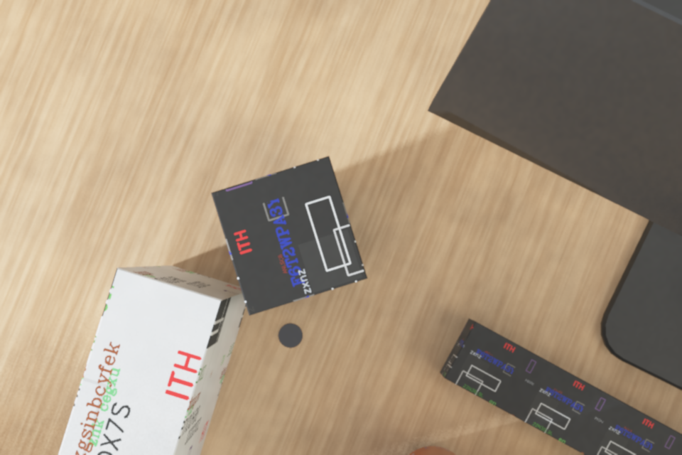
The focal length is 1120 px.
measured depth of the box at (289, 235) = 625 mm
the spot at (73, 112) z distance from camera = 828 mm
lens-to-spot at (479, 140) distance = 827 mm
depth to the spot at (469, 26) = 829 mm
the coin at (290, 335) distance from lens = 821 mm
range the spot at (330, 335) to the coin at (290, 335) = 30 mm
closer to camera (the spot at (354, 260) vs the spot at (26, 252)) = The spot at (354, 260)
